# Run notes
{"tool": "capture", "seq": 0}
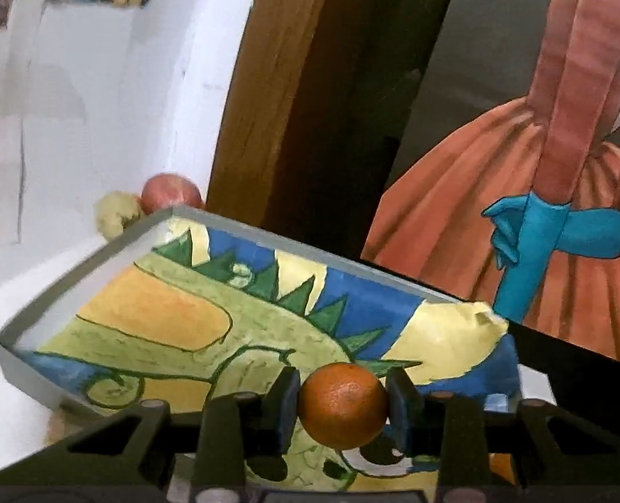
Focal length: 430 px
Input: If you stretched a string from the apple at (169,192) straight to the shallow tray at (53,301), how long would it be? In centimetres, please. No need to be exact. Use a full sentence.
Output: From the apple at (169,192) to the shallow tray at (53,301) it is 19 centimeters.
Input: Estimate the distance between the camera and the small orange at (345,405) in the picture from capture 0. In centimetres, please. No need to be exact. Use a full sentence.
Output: The depth at the small orange at (345,405) in the picture from capture 0 is 14 centimeters.
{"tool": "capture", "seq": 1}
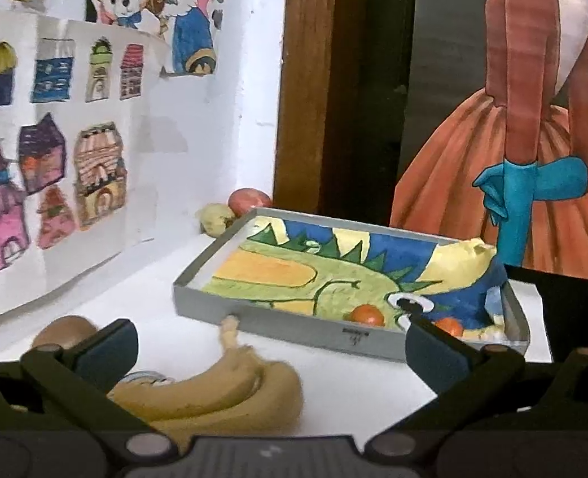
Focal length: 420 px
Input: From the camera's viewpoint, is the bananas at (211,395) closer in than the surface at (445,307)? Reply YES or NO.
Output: YES.
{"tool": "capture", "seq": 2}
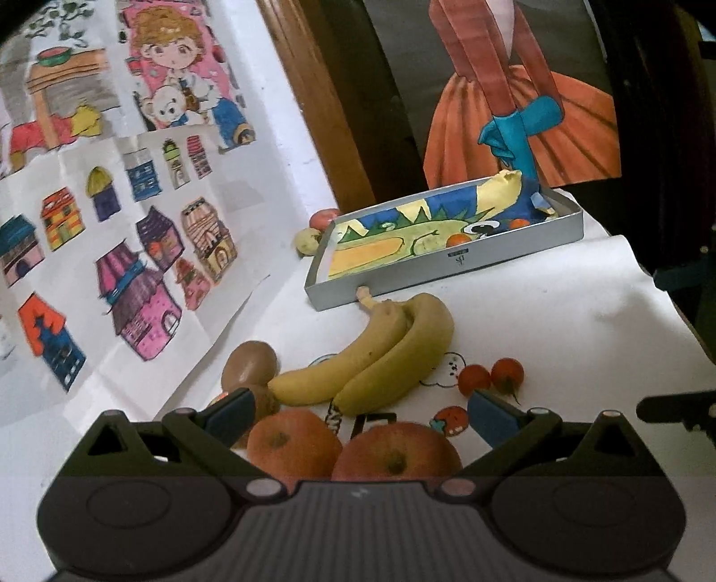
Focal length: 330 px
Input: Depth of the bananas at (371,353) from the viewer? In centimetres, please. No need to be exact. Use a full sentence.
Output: The bananas at (371,353) lies at roughly 27 centimeters from the camera.
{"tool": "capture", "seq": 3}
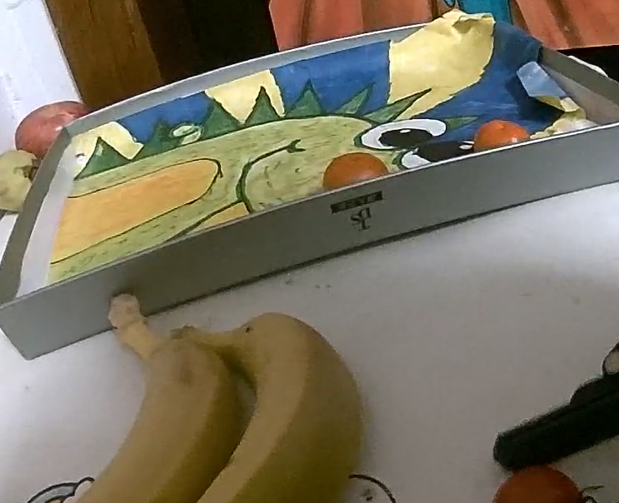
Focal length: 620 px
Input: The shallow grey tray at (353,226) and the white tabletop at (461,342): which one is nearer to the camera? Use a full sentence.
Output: Between the shallow grey tray at (353,226) and the white tabletop at (461,342), the one closer to the camera is the white tabletop.
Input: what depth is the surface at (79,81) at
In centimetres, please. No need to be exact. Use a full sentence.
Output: Relative to the camera, the surface at (79,81) sits at a depth of 53 centimeters.
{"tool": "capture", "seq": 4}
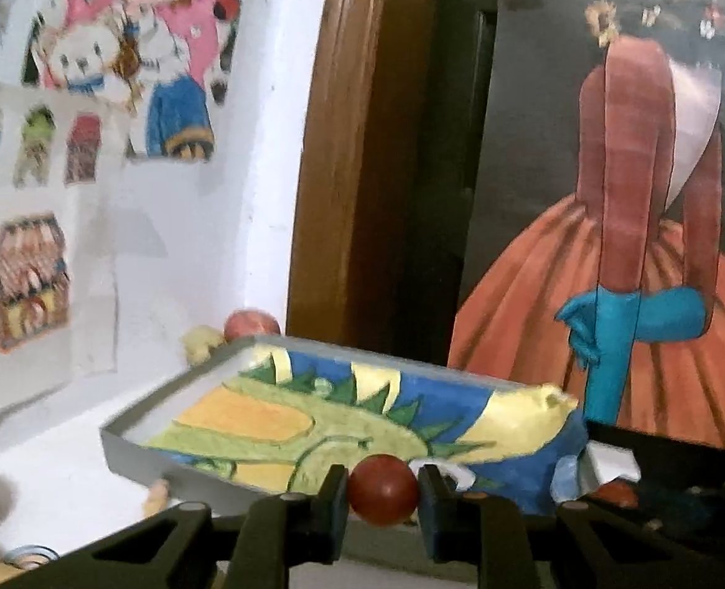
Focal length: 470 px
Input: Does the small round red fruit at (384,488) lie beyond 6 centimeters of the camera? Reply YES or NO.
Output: YES.
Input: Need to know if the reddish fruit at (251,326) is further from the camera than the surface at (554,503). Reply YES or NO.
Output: YES.
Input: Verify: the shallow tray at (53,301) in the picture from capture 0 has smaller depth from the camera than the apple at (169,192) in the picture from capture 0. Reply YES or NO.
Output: YES.
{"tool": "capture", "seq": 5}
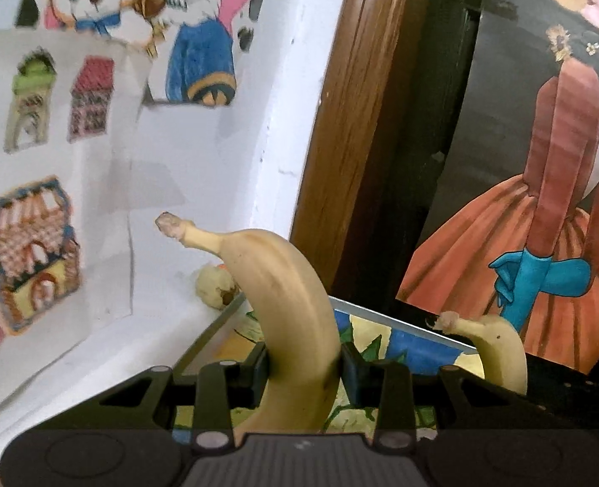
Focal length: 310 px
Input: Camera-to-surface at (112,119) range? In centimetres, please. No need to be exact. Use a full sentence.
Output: Measured from the camera, the surface at (112,119) is 20 centimeters away.
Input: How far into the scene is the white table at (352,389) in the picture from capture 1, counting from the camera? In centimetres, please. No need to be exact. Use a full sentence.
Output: The depth of the white table at (352,389) in the picture from capture 1 is 34 centimeters.
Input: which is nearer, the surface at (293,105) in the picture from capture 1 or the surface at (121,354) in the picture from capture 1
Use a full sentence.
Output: Comparing how far the surface at (293,105) in the picture from capture 1 and the surface at (121,354) in the picture from capture 1 are from the camera, the nearer is the surface at (121,354) in the picture from capture 1.
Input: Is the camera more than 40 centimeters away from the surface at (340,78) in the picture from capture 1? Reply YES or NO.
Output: YES.
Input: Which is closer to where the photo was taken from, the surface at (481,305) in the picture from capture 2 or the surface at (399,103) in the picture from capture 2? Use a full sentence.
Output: Depth-wise, of the surface at (481,305) in the picture from capture 2 and the surface at (399,103) in the picture from capture 2, the nearer is the surface at (481,305) in the picture from capture 2.
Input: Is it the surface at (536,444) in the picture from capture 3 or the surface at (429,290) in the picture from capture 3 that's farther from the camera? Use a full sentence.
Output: Out of the surface at (536,444) in the picture from capture 3 and the surface at (429,290) in the picture from capture 3, the one further from the camera is the surface at (429,290) in the picture from capture 3.
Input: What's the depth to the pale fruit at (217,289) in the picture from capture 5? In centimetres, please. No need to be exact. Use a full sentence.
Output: The pale fruit at (217,289) in the picture from capture 5 appears at a camera distance of 35 centimeters.
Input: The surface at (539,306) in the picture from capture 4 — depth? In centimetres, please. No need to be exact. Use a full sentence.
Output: The surface at (539,306) in the picture from capture 4 is at a depth of 68 centimeters.
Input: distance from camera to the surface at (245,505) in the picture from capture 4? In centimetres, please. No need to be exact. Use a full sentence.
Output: The distance from the camera to the surface at (245,505) in the picture from capture 4 is 25 centimeters.
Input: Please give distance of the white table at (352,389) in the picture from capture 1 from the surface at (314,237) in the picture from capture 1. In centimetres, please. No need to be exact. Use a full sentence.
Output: The actual distance between the white table at (352,389) in the picture from capture 1 and the surface at (314,237) in the picture from capture 1 is close to 30 centimeters.
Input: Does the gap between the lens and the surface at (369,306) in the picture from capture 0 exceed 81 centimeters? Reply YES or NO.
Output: NO.
